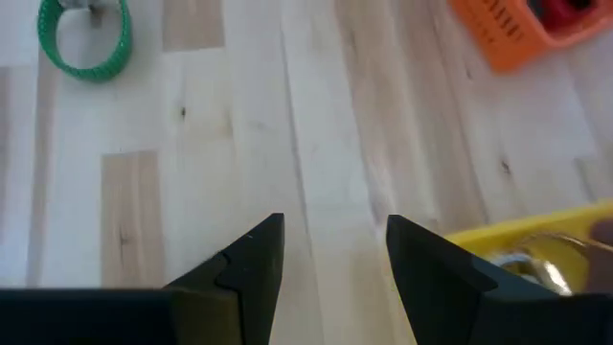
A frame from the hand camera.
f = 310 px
Q: Relative to my gripper, is the orange basket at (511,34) on the left or the right? Answer in a sentence.
A: The answer is right.
Q: For alignment with the green-banded watch, would you move the gripper left or right? Tell me briefly.
A: Left, as far as I can tell.
Q: What's the approach distance from the fingertips to the green-banded watch (inches)? Tell me briefly.
A: 5.2 inches ahead.
Q: Is the gripper going to be short of the orange basket even after moving 2 inches in the direction it points? (yes/no)
A: yes
